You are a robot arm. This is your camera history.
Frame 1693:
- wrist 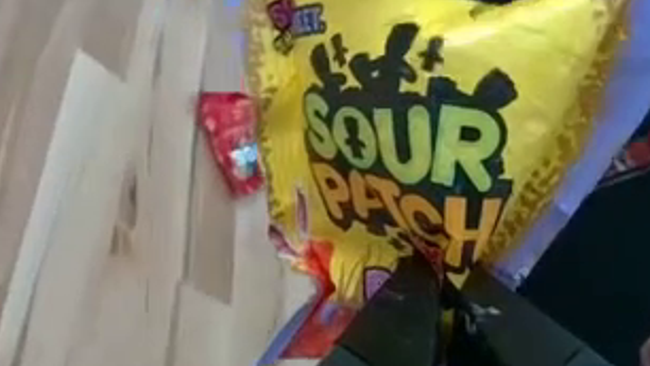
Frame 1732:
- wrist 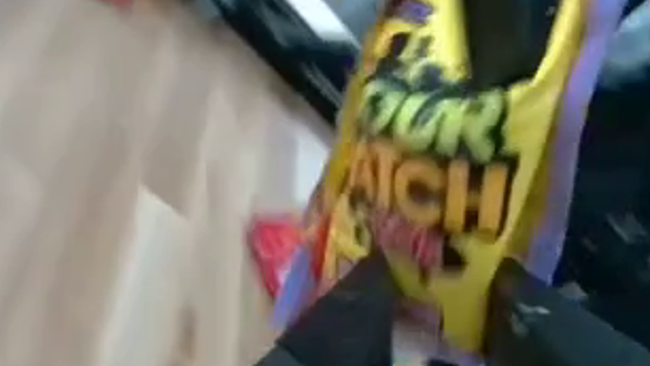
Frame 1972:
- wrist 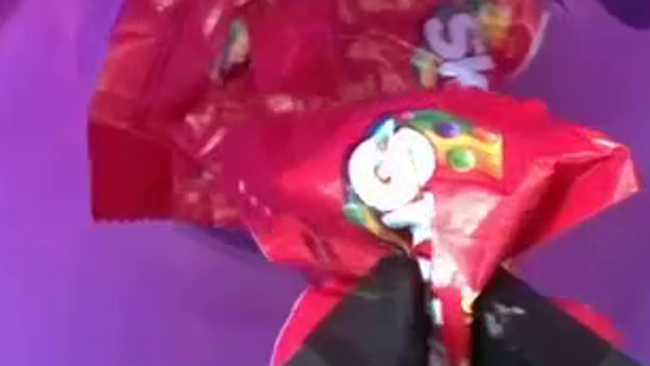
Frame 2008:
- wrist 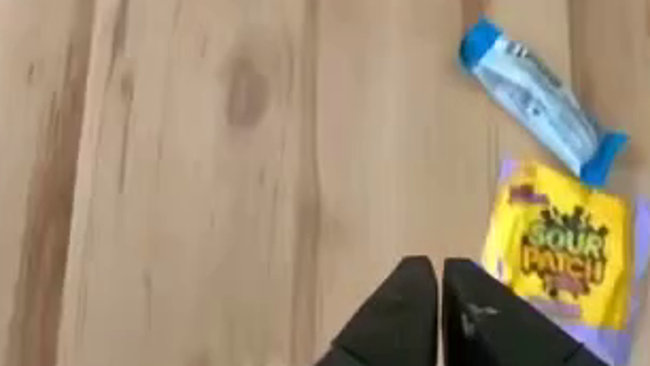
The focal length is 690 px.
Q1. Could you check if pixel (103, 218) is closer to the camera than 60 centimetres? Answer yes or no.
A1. yes

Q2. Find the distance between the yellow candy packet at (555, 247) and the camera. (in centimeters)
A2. ~30.4 centimetres

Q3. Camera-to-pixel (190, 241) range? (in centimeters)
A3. ~28.4 centimetres

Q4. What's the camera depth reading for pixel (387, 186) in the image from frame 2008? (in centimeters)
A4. ~30.2 centimetres

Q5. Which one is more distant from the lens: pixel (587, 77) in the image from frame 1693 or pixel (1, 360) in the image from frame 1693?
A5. pixel (1, 360) in the image from frame 1693

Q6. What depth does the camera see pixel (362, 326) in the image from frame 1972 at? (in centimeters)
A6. ~7.8 centimetres

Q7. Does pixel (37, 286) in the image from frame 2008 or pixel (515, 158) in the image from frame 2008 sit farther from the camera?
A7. pixel (515, 158) in the image from frame 2008

